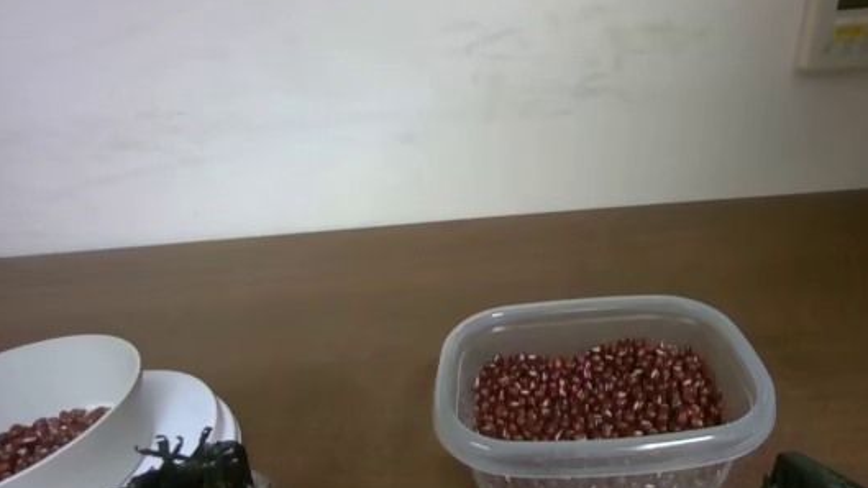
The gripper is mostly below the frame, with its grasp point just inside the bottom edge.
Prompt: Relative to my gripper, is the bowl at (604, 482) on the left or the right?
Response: Should be right.

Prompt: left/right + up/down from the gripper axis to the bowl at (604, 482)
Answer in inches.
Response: Move 1.6 in to the right and 4.5 in down.

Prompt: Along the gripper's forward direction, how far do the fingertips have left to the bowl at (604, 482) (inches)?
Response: Approx. 4.4 in.

